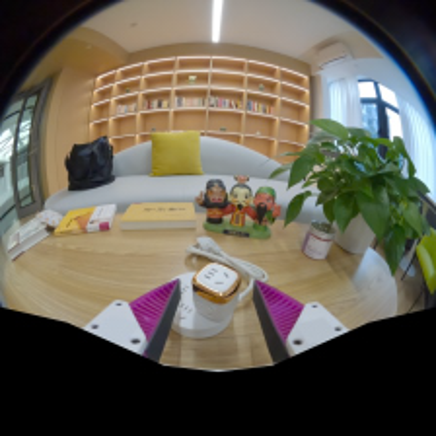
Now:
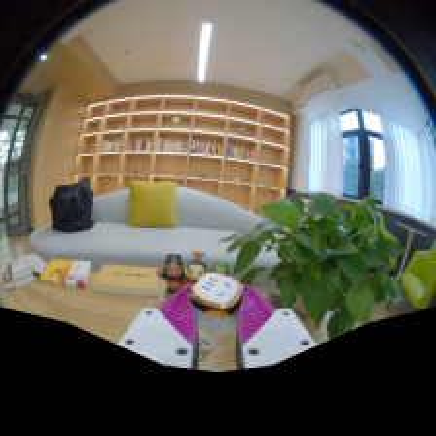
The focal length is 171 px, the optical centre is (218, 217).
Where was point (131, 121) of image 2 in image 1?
[145, 83]
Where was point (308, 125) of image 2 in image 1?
[327, 87]
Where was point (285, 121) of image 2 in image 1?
[304, 81]
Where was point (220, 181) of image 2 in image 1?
[242, 135]
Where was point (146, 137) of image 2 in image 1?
[162, 96]
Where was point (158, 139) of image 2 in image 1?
[175, 97]
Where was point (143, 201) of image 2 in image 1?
[166, 151]
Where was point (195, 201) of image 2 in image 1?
[220, 149]
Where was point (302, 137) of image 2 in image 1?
[322, 97]
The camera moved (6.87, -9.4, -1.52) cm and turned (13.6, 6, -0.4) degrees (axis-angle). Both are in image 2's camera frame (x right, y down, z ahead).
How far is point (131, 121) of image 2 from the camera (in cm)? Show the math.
Same point in image 1: (145, 83)
Lens distortion: too large to triangulate
Depth ≈ 223.8 cm
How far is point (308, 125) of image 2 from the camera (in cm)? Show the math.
Same point in image 1: (327, 87)
Lens distortion: too large to triangulate
Depth ≈ 249.3 cm
